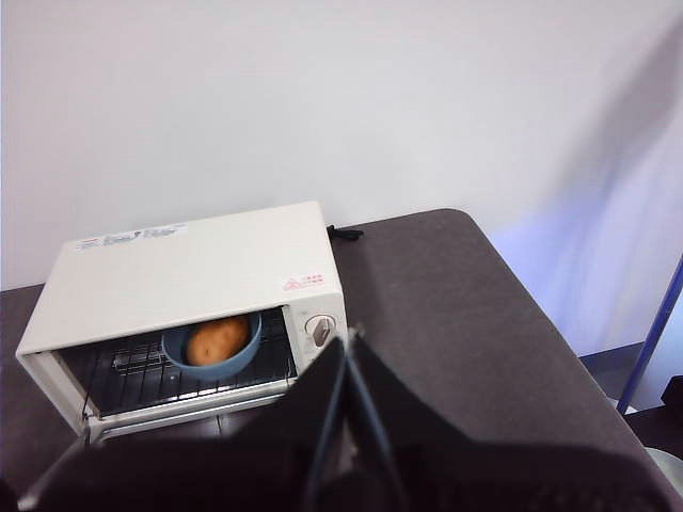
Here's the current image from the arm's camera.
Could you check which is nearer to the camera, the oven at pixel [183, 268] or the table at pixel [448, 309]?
The oven is the nearer one.
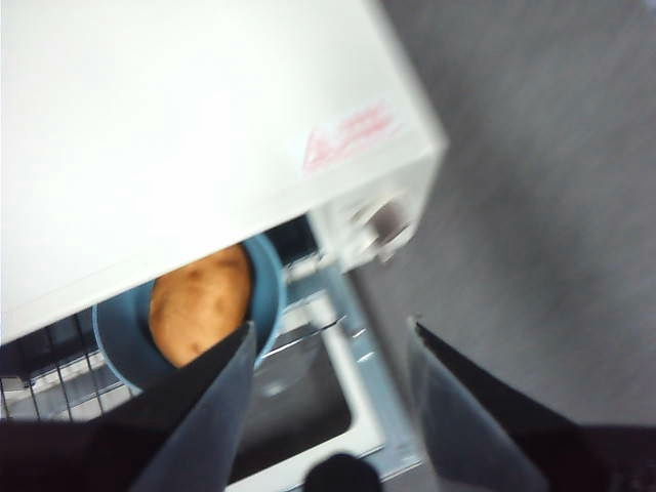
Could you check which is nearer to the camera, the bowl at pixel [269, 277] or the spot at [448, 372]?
The spot at [448, 372] is the nearer one.
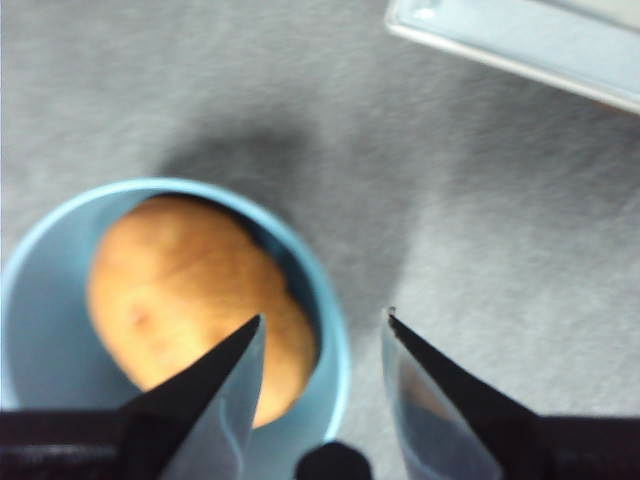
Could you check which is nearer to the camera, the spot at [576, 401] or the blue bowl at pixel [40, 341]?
The blue bowl at pixel [40, 341] is the nearer one.
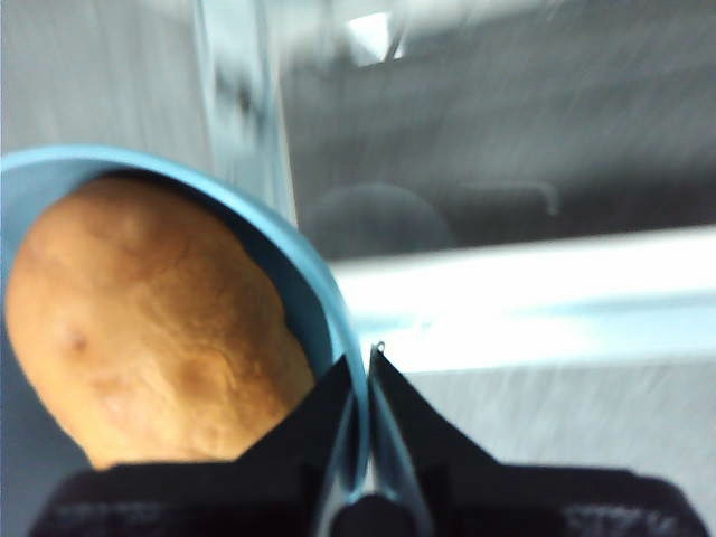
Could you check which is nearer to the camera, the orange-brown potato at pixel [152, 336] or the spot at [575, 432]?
The orange-brown potato at pixel [152, 336] is the nearer one.
